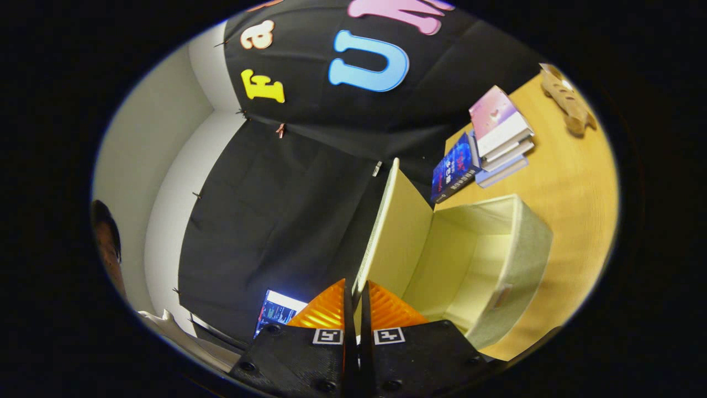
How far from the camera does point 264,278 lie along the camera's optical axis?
2.705 ft

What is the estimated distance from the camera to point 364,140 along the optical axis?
3.227 ft

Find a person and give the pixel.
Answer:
[107,243]

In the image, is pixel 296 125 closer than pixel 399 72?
No

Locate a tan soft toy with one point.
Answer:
(569, 99)

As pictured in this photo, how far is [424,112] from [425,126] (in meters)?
0.099

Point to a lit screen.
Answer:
(279,310)

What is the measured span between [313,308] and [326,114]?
3.297 feet

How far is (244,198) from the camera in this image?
91.2 centimetres

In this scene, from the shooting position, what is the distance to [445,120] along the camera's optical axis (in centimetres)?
63.9

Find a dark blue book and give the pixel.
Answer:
(455, 168)

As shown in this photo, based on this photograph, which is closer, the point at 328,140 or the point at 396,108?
the point at 396,108

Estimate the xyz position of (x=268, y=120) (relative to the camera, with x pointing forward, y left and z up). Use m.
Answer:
(1.024, 0.639, 0.685)

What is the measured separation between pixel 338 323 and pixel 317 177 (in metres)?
1.005

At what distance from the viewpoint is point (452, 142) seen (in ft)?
2.265

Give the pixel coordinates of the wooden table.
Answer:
(574, 188)

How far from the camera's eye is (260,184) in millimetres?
951

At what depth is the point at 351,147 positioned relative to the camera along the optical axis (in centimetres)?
104.4

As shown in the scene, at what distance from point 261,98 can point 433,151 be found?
1.080 m

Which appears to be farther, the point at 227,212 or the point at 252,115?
the point at 252,115

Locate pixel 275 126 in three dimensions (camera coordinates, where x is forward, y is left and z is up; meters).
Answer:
(1.075, 0.595, 0.643)

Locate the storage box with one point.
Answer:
(519, 265)

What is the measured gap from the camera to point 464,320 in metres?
0.262
